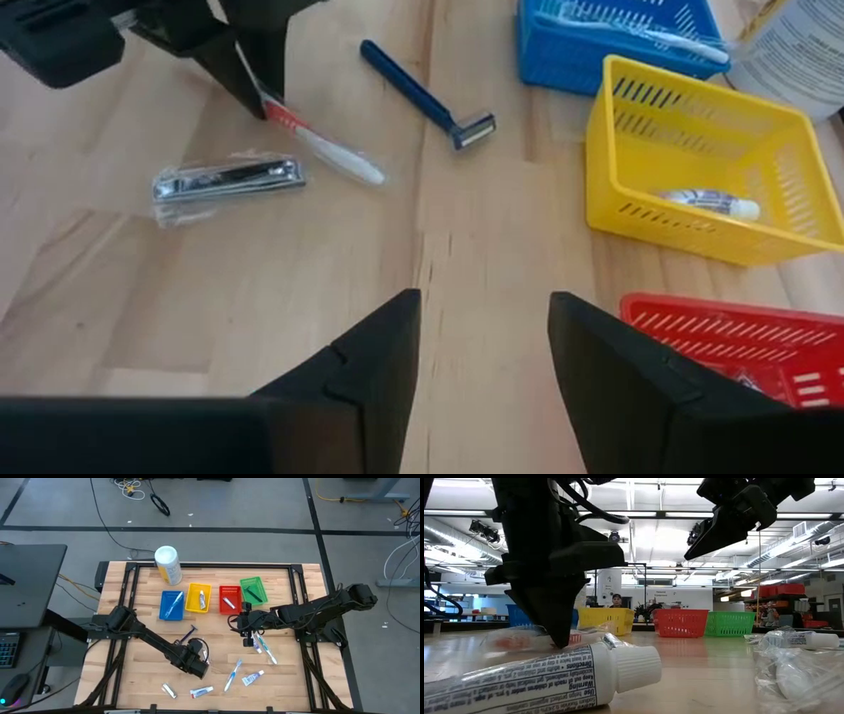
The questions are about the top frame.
[request] How far is the red basket seen at (769, 342) in front of your fingers, counting only the gripper's forward direction?
[reply] 118 millimetres.
[request] For alignment with the red basket seen at (769, 342), what lateral step should the arm take?
[reply] Right: 164 millimetres.
[request] As seen by the hand camera, should the hand move up or down to line up on the red basket seen at (769, 342)?
[reply] Down.
